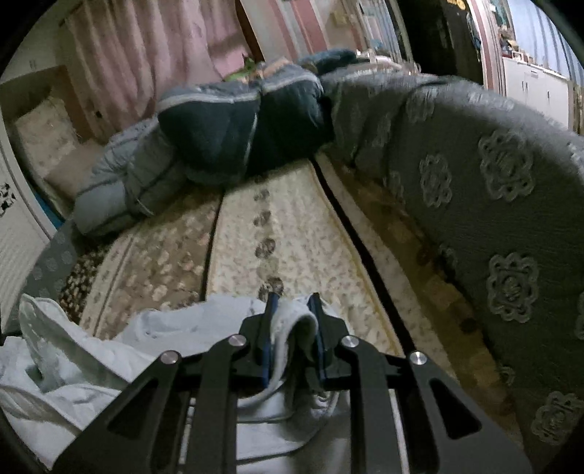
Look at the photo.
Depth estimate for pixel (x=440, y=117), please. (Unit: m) 0.219 m.
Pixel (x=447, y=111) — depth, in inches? 8.0 in.
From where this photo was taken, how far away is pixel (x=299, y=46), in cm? 118.9 cm.
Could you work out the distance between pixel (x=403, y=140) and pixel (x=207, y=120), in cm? 56.0 cm.
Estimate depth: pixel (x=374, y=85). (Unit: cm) 35.7 cm.
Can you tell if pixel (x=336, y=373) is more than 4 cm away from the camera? Yes.
